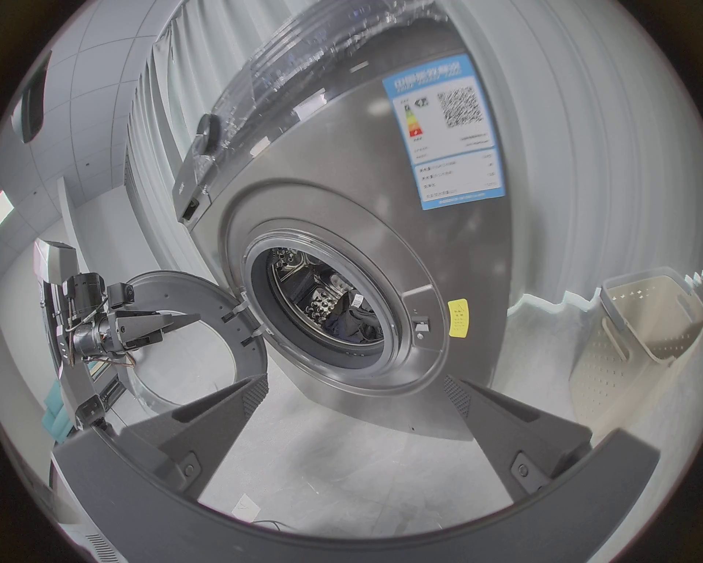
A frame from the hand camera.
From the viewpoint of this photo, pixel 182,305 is 0.331 m away.
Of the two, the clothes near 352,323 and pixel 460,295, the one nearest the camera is pixel 460,295.
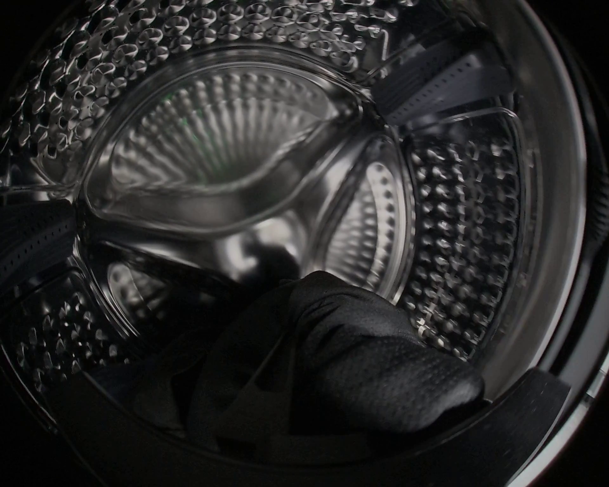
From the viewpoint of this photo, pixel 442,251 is 0.212 m away.
